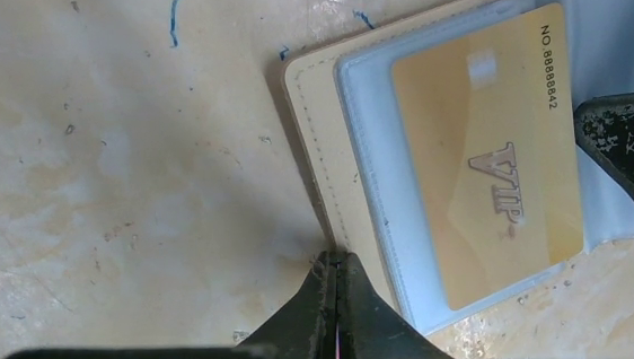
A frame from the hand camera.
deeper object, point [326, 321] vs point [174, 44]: point [174, 44]
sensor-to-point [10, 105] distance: 11.8 cm
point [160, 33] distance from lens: 12.2 cm
